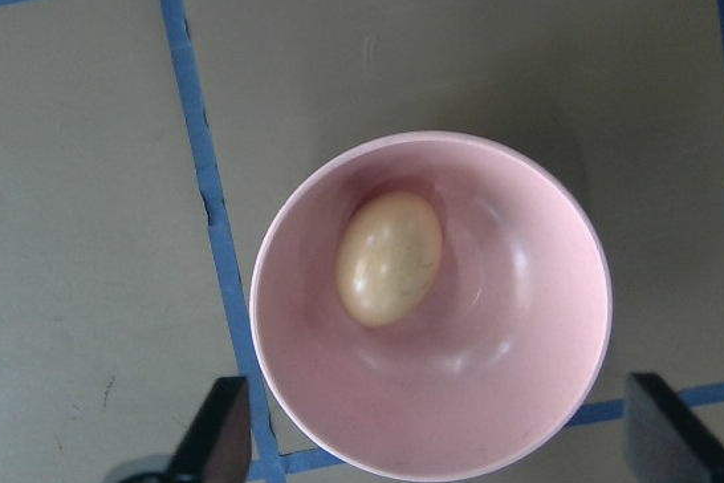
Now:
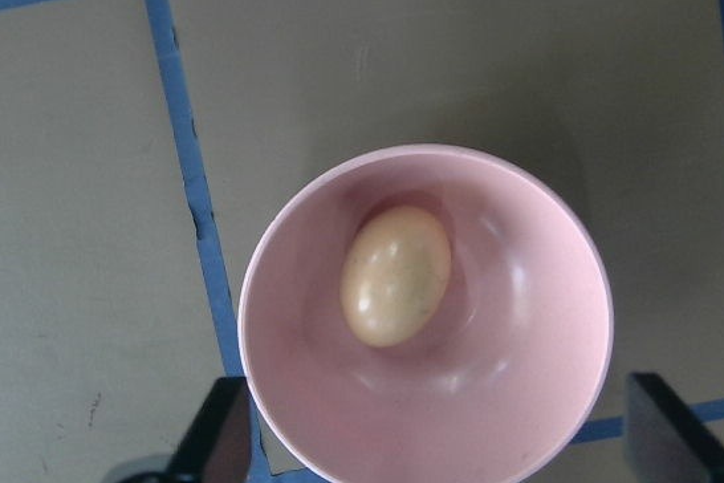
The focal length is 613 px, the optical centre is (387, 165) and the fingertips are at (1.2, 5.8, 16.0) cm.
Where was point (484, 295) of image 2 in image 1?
[485, 277]
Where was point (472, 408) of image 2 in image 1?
[475, 388]
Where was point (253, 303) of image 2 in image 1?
[264, 288]
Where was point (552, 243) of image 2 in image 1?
[552, 228]
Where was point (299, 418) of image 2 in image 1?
[308, 398]
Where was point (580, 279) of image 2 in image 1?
[580, 263]
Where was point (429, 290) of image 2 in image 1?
[420, 271]
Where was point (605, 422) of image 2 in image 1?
[604, 405]
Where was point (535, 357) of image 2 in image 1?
[536, 339]
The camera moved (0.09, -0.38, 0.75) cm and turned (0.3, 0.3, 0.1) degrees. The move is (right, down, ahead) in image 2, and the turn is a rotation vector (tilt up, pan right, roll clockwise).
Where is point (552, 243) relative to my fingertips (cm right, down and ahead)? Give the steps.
Same point in image 1: (552, 228)
Lens distortion: small
Corrected for the turn = (552, 228) rotated by (-0.3, -0.3, -0.1) degrees = (549, 231)
Shift in y = 231 - 243 = -12 px
Pixels from centre = 231 - 165 = 66 px
Depth = (focal length × move down - pixels from centre × move ahead) / shift = (613 × (-0.38) - 66 × 0.75) / (-12) = (-232.94 - 49.5) / (-12) = -282.44 / (-12) = 23.5 cm
Right of the camera = (x - centre x) × depth / focal length = (552 - 387) × 23.5 / 613 = 6.3 cm
Down from the camera = (y - centre y) × depth / focal length = (243 - 165) × 23.5 / 613 = 3.0 cm
Offset = (right, down, depth) - fingertips = (6.3, 3.0, 23.5) - (1.2, 5.8, 16.0) = (5.1, -2.8, 7.5) cm
Would the fingertips close on that exact spot? no
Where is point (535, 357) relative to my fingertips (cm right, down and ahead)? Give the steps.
Same point in image 1: (536, 339)
Lens distortion: small
Corrected for the turn = (536, 339) rotated by (-0.3, -0.3, -0.1) degrees = (533, 342)
Shift in y = 342 - 357 = -15 px
Pixels from centre = 342 - 165 = 177 px
Depth = (focal length × move down - pixels from centre × move ahead) / shift = (613 × (-0.38) - 177 × 0.75) / (-15) = (-232.94 - 132.75) / (-15) = -365.69 / (-15) = 24.4 cm
Right of the camera = (x - centre x) × depth / focal length = (535 - 387) × 24.4 / 613 = 5.9 cm
Down from the camera = (y - centre y) × depth / focal length = (357 - 165) × 24.4 / 613 = 7.6 cm
Offset = (right, down, depth) - fingertips = (5.9, 7.6, 24.4) - (1.2, 5.8, 16.0) = (4.7, 1.8, 8.4) cm
Would the fingertips close on that exact spot? no
